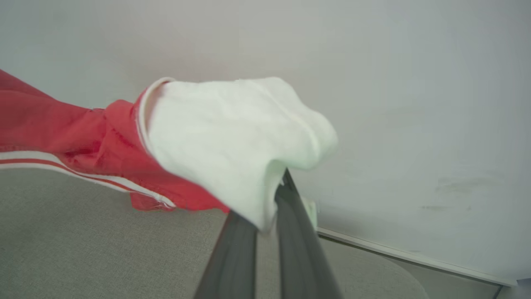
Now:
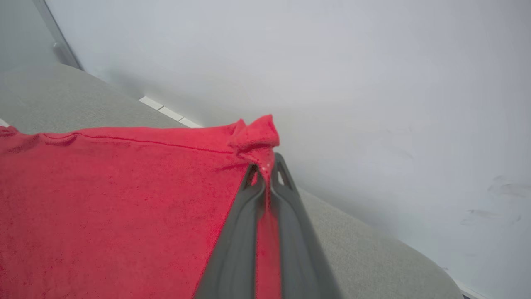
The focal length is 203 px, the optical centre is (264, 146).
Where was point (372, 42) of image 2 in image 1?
[285, 76]
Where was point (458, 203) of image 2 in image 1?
[416, 202]
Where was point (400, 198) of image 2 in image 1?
[362, 204]
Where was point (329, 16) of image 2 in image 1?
[233, 56]
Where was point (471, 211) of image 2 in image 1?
[430, 206]
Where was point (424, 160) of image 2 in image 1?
[373, 172]
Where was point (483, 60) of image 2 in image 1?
[403, 78]
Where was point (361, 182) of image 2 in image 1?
[322, 196]
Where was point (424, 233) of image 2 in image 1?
[394, 228]
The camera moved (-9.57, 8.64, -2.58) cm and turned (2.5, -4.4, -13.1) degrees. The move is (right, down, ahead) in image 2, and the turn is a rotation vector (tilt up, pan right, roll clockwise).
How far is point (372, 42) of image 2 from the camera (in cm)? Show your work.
In image 1: (285, 76)
Lens distortion: small
Without the rotation = (285, 76) rotated by (-2.5, 4.4, 13.1) degrees = (315, 93)
Disparity in x = 315 − 372 = -57 px
Pixels from centre = 315 − 264 = 51 px
Depth = (focal length × move right − pixels from centre × move ahead) ÷ disparity = (203 × (-9.57) − 51 × (-2.58)) ÷ (-57) = (-1942.71 − (-131.58)) ÷ (-57) = -1811.13 ÷ (-57) = 31.8 cm
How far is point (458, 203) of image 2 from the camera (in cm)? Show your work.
In image 1: (416, 202)
Lens distortion: too large to triangulate
Estimated depth ≈ 40.6 cm
